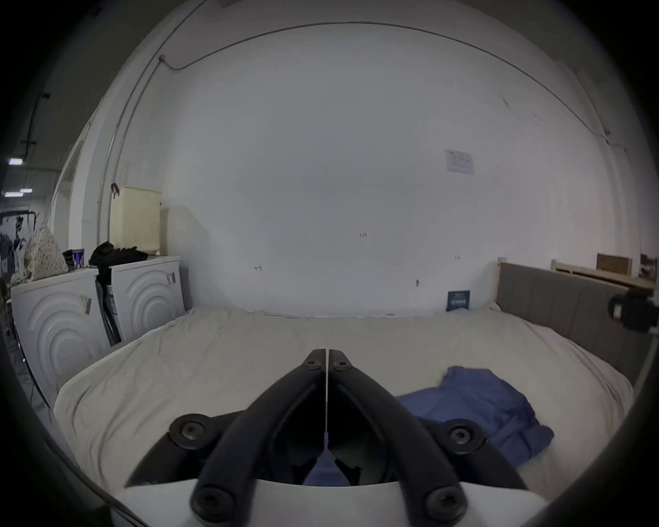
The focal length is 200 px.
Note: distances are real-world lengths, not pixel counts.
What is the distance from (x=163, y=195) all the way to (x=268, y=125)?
1.06m

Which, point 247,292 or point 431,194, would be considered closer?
point 431,194

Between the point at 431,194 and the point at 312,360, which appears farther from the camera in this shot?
the point at 431,194

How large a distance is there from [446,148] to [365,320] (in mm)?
1199

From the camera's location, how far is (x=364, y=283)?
111.8cm

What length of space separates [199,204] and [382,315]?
1.46m

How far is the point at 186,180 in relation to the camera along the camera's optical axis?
3.804 ft

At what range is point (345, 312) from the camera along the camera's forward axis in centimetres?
114.3

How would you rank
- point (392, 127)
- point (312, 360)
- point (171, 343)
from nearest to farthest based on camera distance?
point (312, 360) → point (171, 343) → point (392, 127)

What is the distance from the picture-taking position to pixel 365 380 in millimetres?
74

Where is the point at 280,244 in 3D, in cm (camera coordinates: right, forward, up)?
(-29.2, 113.9, 12.0)

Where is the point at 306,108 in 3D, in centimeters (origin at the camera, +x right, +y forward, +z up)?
(-15.5, 101.9, 102.8)

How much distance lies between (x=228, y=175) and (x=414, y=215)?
1229 mm

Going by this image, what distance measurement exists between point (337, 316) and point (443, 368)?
28.33 inches

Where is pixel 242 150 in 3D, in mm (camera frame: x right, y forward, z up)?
(-587, 1092, 771)

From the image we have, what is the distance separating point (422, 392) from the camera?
16.70 inches

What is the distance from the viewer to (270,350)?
67.4cm

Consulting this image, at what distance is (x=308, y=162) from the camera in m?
1.07

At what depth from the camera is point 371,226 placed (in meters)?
1.08

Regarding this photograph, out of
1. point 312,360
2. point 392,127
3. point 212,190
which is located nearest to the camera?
point 312,360

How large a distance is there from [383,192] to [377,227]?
0.699 feet

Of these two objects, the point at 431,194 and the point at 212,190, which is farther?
the point at 212,190

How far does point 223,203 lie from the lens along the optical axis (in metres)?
1.15
